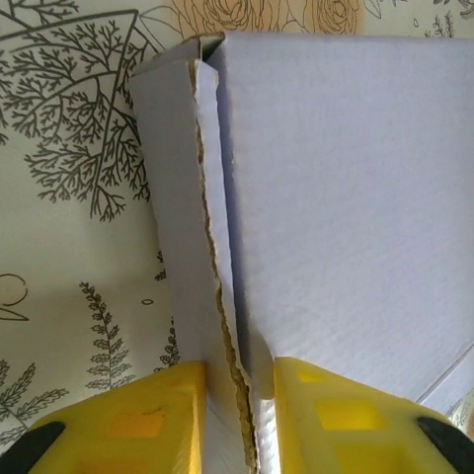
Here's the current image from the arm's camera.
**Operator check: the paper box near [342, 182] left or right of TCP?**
right

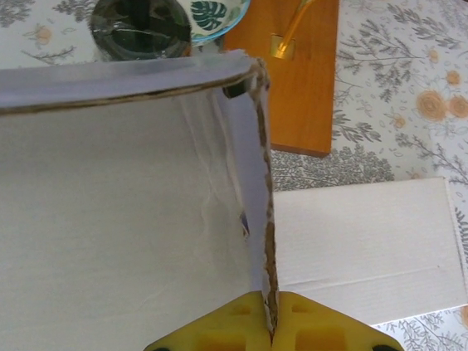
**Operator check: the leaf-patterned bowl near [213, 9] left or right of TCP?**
left

